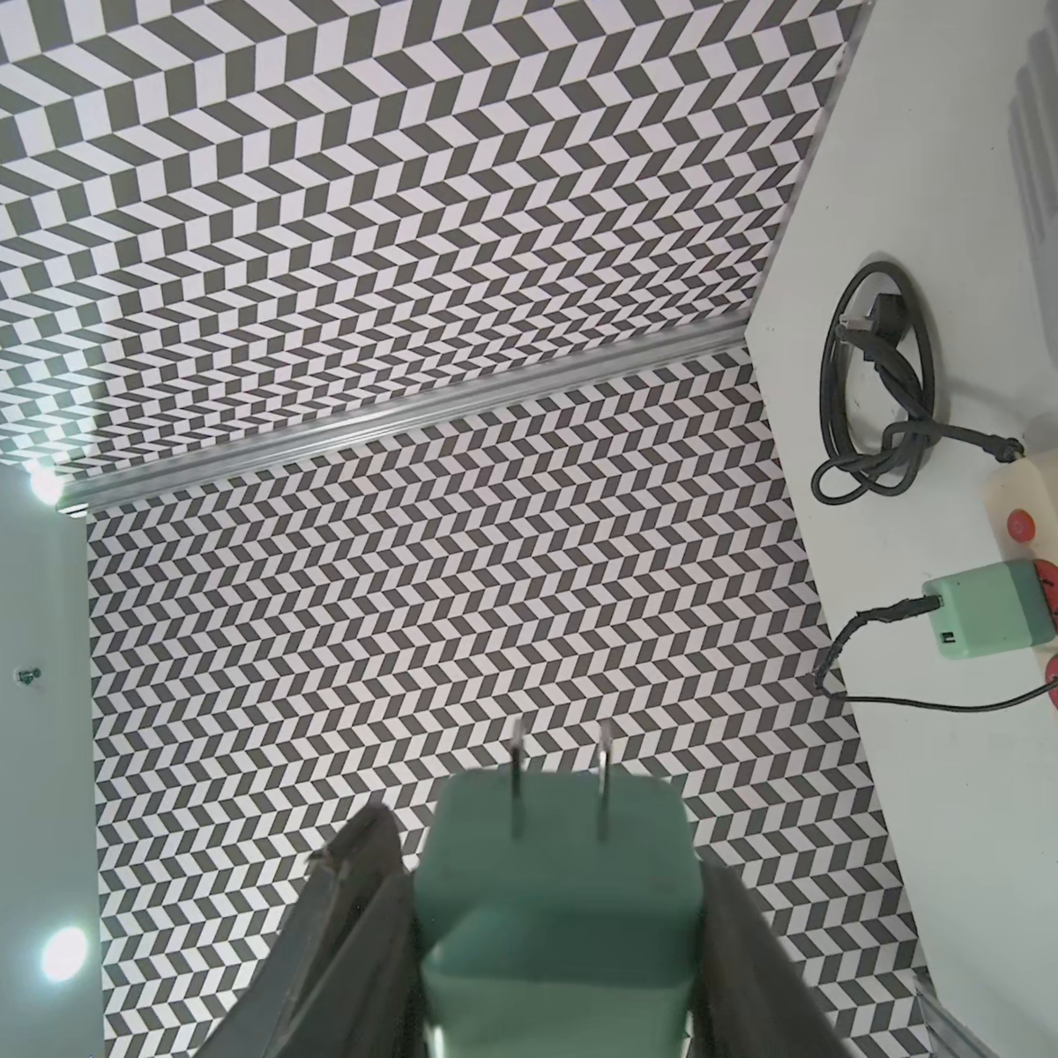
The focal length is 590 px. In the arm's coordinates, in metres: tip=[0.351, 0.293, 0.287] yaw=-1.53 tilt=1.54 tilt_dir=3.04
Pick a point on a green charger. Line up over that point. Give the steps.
Green charger: pixel (548, 945)
Where the gripper would land: right of the image
Offset right in the image ≈ -0.015 m
Offset up in the image ≈ 0.023 m
Image right, in the arm's axes = (cos(yaw), sin(yaw)) = (cos(-1.53), sin(-1.53)) = (0.041, -0.999)
Image up, in the arm's axes = (-sin(yaw), cos(yaw)) = (0.999, 0.041)
Move = offset right × image right + offset up × image up = -0.015 × (0.041, -0.999) + 0.023 × (0.999, 0.041) = (0.022, 0.016) m
Goal = tip + move = (0.351, 0.293) + (0.022, 0.016) = (0.373, 0.309) m
Length of the move = √(0.022² + 0.016²) = 0.027 m
Lined up already (within 0.02 m)? 0.027 ≥ 0.02, so no
